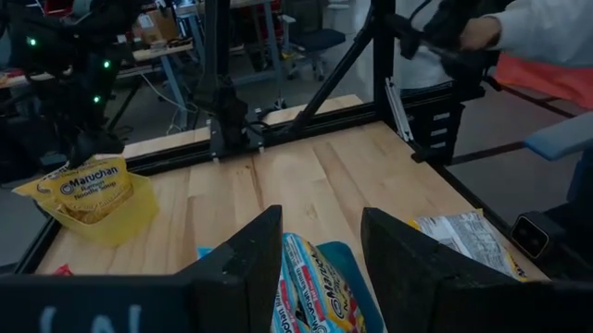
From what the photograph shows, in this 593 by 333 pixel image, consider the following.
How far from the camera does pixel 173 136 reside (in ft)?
2.67

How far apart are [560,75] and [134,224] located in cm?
306.7

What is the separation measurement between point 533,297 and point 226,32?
0.66 m

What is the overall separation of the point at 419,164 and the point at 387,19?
29.9 cm

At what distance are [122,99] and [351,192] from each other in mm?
3889

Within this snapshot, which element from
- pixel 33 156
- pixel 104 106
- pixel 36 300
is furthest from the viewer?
pixel 33 156

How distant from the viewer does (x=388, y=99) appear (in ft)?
2.28

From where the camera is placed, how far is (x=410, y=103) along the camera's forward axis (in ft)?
2.47

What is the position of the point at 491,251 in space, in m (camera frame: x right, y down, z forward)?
(0.243, 0.103, 0.374)

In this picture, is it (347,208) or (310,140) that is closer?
(347,208)

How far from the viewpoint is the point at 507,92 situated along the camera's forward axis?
2.55 m

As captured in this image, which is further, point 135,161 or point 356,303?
point 135,161

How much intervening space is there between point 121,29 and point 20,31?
116mm

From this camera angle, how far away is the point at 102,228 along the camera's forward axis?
19.59 inches

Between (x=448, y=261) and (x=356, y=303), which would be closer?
(x=448, y=261)

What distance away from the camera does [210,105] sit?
62.1 centimetres

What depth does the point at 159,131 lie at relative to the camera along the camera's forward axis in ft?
9.42

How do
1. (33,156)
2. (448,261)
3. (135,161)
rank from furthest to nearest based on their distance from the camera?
1. (33,156)
2. (135,161)
3. (448,261)

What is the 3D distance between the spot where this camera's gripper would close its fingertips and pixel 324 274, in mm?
217

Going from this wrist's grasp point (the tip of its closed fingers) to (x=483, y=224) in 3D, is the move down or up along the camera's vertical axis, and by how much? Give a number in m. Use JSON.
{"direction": "down", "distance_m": 0.057}

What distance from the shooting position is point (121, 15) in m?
0.43

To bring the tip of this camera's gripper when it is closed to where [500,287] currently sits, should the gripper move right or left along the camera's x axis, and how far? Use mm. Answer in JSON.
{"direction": "right", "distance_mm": 20}

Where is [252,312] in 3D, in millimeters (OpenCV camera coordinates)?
(-10, 30, 62)

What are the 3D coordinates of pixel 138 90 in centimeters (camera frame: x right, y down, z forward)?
(-207.8, -103.2, 386.5)

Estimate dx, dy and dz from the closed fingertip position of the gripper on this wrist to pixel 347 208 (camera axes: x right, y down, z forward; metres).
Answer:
(0.075, 0.048, 0.410)

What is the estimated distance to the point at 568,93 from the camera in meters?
2.29

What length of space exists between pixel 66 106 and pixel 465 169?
1923 millimetres
